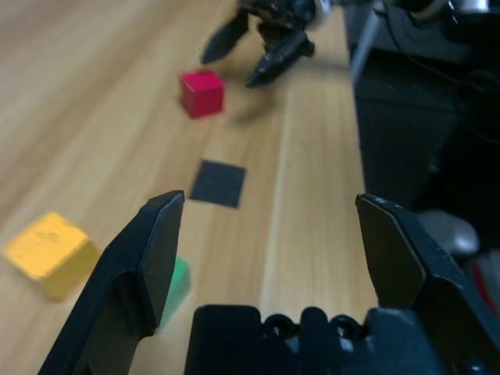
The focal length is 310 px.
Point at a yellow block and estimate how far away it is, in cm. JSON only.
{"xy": [52, 251], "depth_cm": 20.0}
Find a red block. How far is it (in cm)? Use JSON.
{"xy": [201, 87], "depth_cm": 33.6}
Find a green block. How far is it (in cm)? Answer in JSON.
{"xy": [181, 279], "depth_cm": 20.3}
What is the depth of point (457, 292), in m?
0.072
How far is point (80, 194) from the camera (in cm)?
27.7
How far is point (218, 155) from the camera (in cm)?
32.8
